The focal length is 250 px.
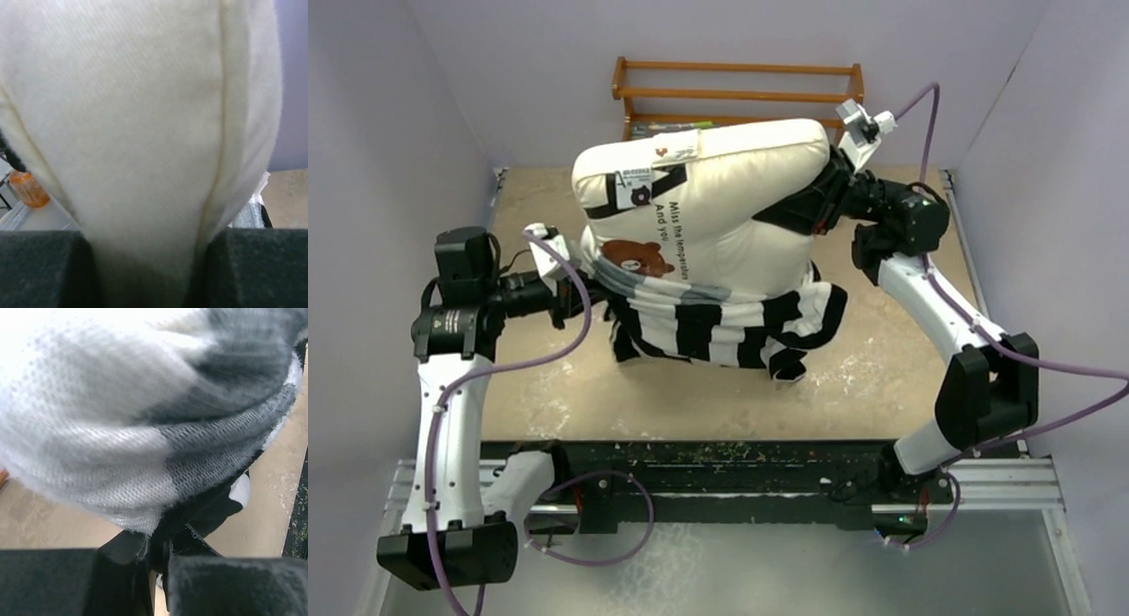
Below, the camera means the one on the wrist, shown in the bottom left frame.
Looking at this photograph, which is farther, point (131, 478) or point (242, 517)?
point (242, 517)

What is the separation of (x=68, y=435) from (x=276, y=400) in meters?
0.061

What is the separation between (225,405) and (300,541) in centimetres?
42.8

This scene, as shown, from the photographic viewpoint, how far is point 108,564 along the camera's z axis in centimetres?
4.1

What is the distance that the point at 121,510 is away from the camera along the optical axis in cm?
8.0

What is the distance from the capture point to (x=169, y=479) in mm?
75

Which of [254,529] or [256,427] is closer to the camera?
[256,427]

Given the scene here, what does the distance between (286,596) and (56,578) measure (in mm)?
28

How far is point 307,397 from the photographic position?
20.66 inches

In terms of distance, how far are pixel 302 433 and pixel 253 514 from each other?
20.8cm

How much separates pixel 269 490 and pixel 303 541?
102 mm

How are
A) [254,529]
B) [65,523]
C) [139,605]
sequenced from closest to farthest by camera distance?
[139,605], [254,529], [65,523]

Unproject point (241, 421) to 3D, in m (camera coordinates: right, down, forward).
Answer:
(0.025, -0.012, 0.070)

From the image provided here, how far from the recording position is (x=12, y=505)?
19.76 inches

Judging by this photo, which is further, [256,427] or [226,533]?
[226,533]

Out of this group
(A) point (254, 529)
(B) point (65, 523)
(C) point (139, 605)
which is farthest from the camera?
(B) point (65, 523)

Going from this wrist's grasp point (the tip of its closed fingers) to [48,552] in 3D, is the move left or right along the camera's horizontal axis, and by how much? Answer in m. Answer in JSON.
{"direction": "left", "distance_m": 0.020}

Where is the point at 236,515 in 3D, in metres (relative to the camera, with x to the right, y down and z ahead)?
(0.146, 0.095, 0.430)

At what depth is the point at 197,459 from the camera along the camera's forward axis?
7.3 cm

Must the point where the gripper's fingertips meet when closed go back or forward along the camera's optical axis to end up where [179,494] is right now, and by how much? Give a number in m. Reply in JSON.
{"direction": "back", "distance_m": 0.070}

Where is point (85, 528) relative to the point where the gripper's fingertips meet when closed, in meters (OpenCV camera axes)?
(-0.129, 0.093, 0.312)

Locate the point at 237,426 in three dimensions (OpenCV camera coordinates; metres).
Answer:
(0.024, -0.010, 0.070)

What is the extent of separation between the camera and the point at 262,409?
7.2 centimetres

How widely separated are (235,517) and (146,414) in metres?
0.407

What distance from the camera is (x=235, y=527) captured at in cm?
42.2

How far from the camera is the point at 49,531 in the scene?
0.467 meters

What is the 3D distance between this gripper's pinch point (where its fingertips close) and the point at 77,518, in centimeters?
36.3
